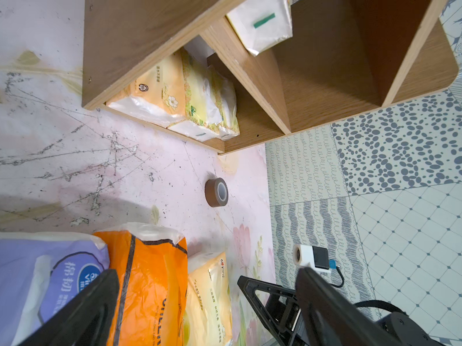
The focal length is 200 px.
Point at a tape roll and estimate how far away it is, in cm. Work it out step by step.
Pixel: (215, 186)
Edges: (214, 179), (218, 206)
Apparent size = sqrt((218 - 214)^2 + (206 - 179)^2) = 27 px
Actual size ≈ 5.3 cm
Depth = focal length * actual size / apparent size = 200 * 5.3 / 27 = 39.3 cm
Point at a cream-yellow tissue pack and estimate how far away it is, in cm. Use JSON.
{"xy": [208, 316], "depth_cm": 26.9}
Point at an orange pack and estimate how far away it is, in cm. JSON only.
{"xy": [148, 255], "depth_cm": 18.0}
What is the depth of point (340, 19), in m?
0.363
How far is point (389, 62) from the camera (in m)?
0.250
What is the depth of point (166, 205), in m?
0.310
